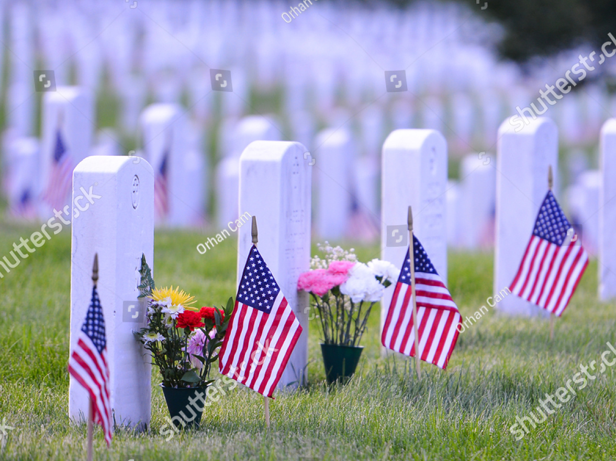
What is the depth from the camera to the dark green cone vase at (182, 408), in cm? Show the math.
Opposite edges: (162, 387), (207, 387)
Physical span across the line of sight ≈ 25.7 cm
Apparent span = 207 − 162 = 45 px
Focal length ≈ 1680 px
Depth = focal length × physical span / apparent span = 1680 × 25.7 / 45 = 959.5 cm
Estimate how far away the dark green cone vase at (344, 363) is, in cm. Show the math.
Opposite edges: (320, 347), (363, 347)
Physical span across the line of sight ≈ 30.1 cm
Apparent span = 363 − 320 = 43 px
Depth = focal length × physical span / apparent span = 1680 × 30.1 / 43 = 1176.0 cm
